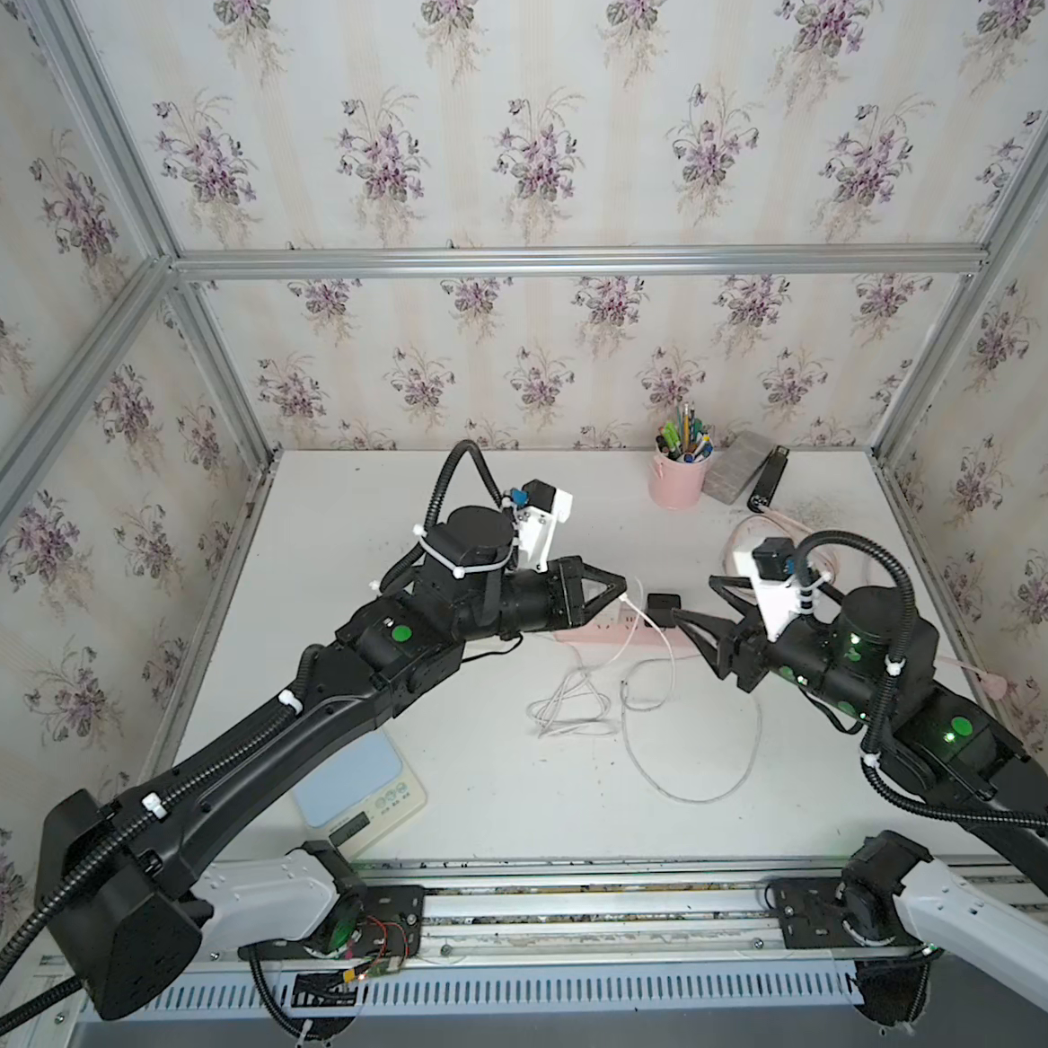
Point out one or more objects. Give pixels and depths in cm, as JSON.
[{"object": "black stapler", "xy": [773, 466], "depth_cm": 118.8}, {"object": "aluminium enclosure frame", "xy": [174, 270], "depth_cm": 93.1}, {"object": "pink metal pen bucket", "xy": [675, 485], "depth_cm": 111.4}]
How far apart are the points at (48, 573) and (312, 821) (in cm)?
41.6
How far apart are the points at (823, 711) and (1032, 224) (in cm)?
77.4
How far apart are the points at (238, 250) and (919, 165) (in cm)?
96.0
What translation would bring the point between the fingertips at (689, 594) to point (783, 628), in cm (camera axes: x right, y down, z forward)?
7.0, 2.0, -8.3
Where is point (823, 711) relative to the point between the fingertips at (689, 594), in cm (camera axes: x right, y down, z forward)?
10.8, 9.8, -8.1
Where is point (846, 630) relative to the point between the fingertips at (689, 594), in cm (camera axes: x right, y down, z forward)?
9.1, 0.8, -16.7
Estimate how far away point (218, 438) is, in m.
1.117
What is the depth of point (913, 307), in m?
1.046
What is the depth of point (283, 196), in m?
0.907
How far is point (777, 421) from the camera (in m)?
1.230
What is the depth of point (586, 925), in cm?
75.3
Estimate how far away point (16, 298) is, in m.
0.735
